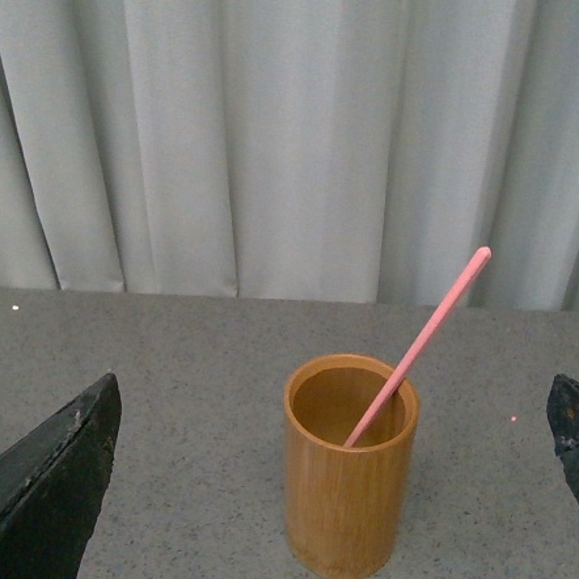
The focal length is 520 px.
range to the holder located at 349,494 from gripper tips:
22.7 cm.
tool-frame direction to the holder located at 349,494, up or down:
Down.
